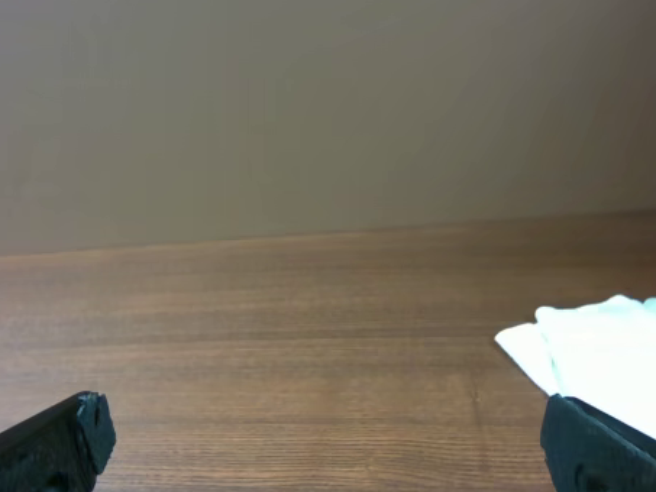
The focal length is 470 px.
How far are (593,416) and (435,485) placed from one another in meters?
0.236

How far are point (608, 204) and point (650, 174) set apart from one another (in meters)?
0.058

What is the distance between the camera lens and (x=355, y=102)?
1.812ft

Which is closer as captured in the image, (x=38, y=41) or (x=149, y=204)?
(x=38, y=41)

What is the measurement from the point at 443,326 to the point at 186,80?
400 mm

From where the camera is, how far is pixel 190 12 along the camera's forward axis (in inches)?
20.16

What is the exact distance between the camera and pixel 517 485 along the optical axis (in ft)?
0.917

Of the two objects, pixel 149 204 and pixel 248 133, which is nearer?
pixel 248 133

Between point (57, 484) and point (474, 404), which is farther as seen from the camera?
point (474, 404)

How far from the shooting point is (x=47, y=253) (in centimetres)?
67.1

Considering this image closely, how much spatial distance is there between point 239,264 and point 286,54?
0.252 meters

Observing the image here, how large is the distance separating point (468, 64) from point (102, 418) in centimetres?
53.4

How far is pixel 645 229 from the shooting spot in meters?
0.555

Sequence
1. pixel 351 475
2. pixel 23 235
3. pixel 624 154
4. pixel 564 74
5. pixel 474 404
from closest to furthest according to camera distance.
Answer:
pixel 351 475 < pixel 474 404 < pixel 564 74 < pixel 624 154 < pixel 23 235

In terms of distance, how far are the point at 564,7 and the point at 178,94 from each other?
438mm

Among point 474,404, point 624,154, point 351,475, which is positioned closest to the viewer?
point 351,475

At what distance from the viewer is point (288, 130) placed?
57.3 cm

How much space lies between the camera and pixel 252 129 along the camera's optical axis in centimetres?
57.4

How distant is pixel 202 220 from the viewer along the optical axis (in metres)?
0.638

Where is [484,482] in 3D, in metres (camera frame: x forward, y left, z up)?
(0.283, -0.095, -0.143)

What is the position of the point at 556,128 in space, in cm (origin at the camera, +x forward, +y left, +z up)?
(55.5, -27.2, 14.0)

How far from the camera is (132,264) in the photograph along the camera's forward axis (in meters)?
0.611

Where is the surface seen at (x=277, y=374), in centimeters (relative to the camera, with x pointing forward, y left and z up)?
(39.0, 4.2, -10.6)
